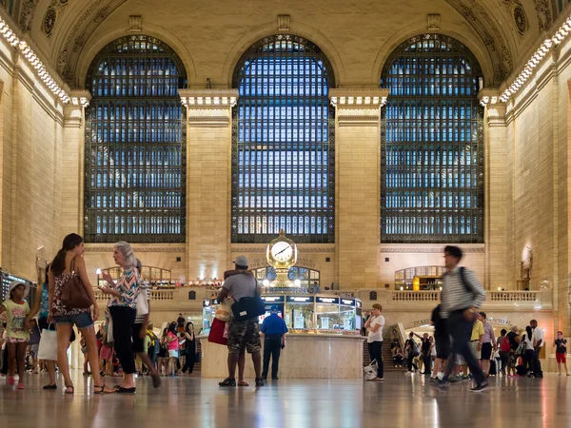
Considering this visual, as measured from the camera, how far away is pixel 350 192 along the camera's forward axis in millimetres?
47656

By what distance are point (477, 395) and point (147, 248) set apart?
36.0m

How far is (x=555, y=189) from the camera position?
128ft

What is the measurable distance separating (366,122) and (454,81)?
4473 millimetres

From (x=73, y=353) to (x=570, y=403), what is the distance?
26345 mm

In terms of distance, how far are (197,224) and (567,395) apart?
3483 cm

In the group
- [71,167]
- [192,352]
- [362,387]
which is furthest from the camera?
[71,167]

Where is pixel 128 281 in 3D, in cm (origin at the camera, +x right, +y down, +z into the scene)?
(-177, 76, 1272)

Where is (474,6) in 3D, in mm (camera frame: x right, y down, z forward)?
(7798, -8583, 46312)

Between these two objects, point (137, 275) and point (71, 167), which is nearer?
point (137, 275)

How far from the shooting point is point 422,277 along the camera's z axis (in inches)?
1871

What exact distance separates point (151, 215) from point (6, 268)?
11.1 m

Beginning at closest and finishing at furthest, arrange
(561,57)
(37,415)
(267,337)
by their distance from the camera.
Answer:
1. (37,415)
2. (267,337)
3. (561,57)

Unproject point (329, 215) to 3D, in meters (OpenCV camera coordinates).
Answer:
(1.91, 0.06, 48.44)

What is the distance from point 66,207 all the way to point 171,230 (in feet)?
15.1

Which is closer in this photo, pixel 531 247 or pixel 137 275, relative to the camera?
pixel 137 275

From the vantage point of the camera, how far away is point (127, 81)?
4906 centimetres

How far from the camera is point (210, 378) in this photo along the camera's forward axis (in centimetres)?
2212

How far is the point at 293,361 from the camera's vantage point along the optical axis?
75.4 feet

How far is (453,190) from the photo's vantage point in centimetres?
4844

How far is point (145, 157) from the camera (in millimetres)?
48906

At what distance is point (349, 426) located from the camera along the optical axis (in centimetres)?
810

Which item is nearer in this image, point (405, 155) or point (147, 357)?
point (147, 357)
